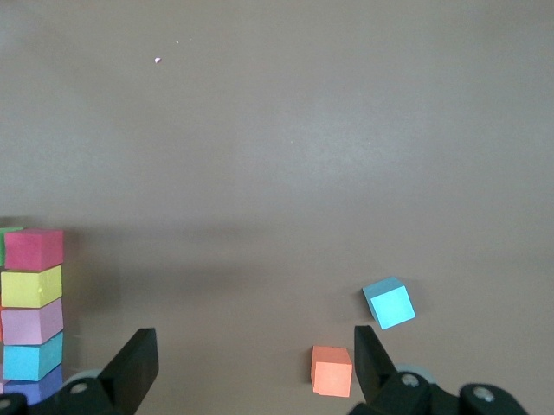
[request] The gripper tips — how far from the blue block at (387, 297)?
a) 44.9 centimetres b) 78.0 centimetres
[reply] a)
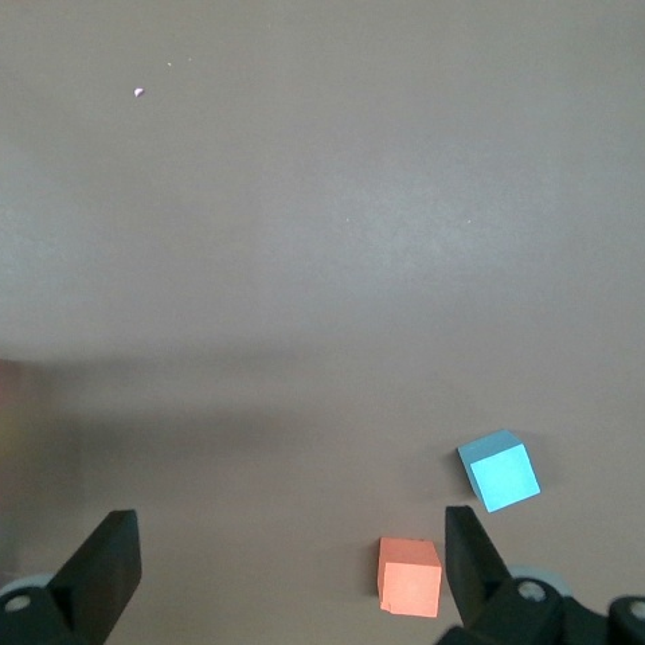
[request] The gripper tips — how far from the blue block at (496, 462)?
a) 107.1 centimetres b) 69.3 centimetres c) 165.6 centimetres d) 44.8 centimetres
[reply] d)
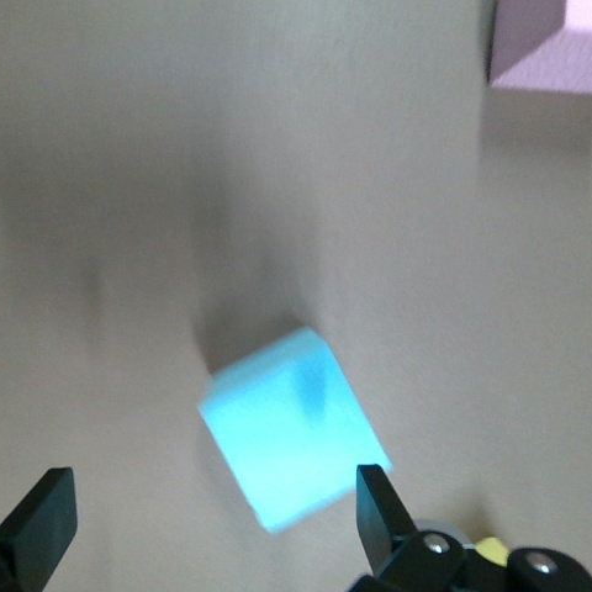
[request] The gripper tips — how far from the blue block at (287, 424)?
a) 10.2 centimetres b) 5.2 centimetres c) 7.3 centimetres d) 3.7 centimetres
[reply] d)
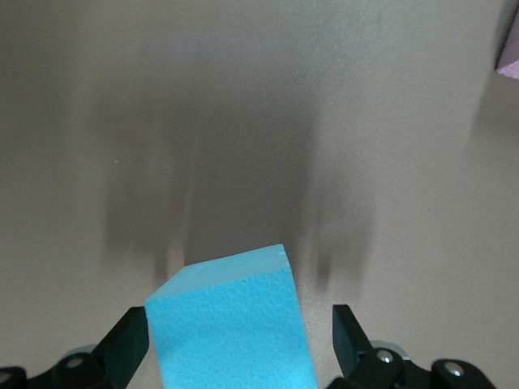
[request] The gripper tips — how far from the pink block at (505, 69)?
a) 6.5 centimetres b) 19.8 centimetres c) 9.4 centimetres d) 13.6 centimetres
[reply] b)
